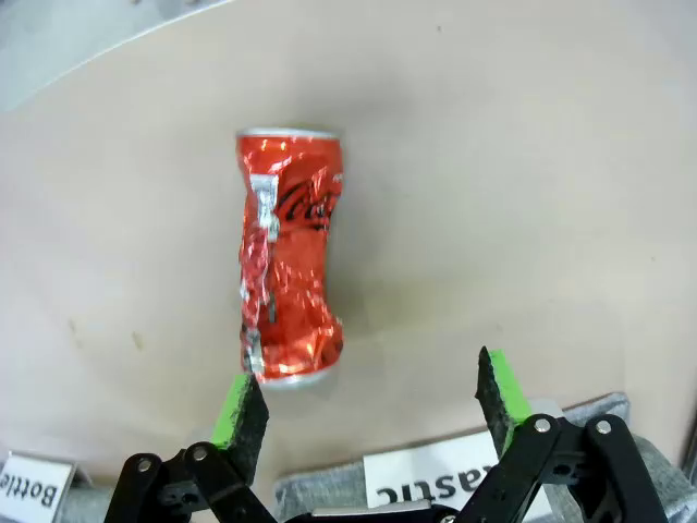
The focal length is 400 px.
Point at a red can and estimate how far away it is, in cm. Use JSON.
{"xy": [291, 337], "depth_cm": 19.0}
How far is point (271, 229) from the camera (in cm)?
17.7
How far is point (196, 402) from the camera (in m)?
0.243
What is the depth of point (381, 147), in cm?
20.7
